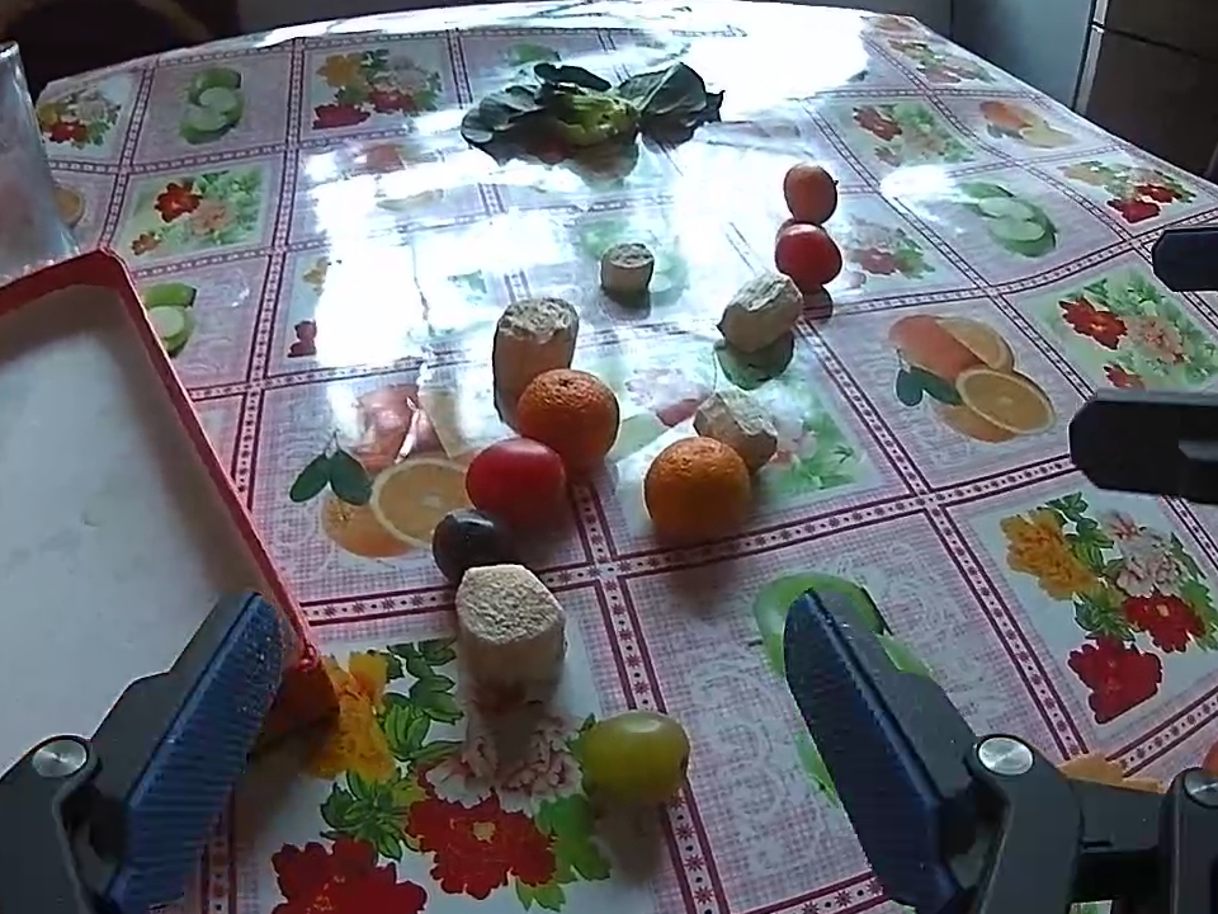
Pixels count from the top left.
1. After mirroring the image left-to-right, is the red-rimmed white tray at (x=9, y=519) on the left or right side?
right
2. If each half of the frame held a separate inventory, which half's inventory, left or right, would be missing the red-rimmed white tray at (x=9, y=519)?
right
